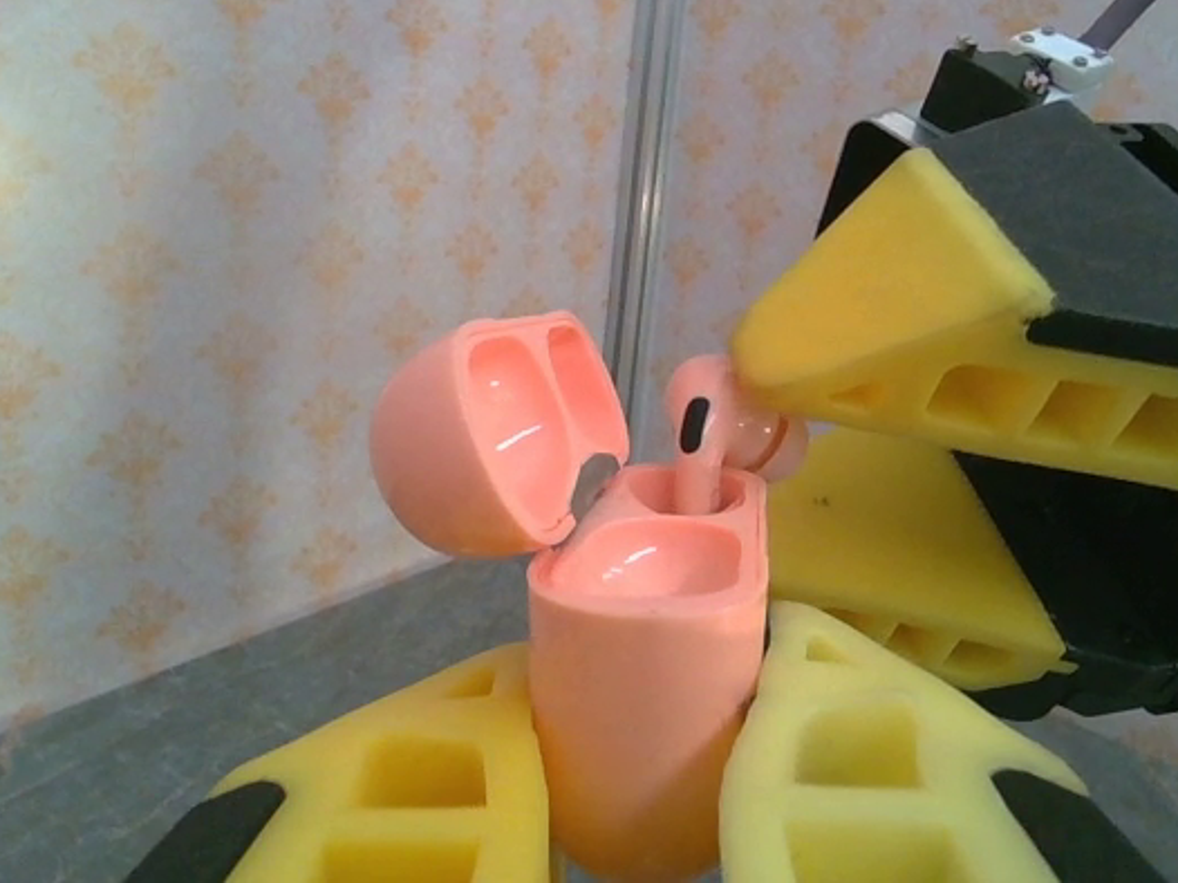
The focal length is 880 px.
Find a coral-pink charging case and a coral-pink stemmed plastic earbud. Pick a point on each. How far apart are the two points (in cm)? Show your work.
Coral-pink charging case: pixel (487, 424), depth ~ 7.2 cm
Coral-pink stemmed plastic earbud: pixel (724, 433), depth ~ 11.3 cm
Offset across the image ~ 2.4 cm
Depth offset = 11.3 - 7.2 = 4.1 cm
Straight-line distance = sqrt(offset across the image**2 + depth offset**2) = sqrt(2.4**2 + 4.1**2) = 4.8 cm
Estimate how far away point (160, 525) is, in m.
0.61
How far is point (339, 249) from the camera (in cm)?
67.4
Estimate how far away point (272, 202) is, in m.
0.62
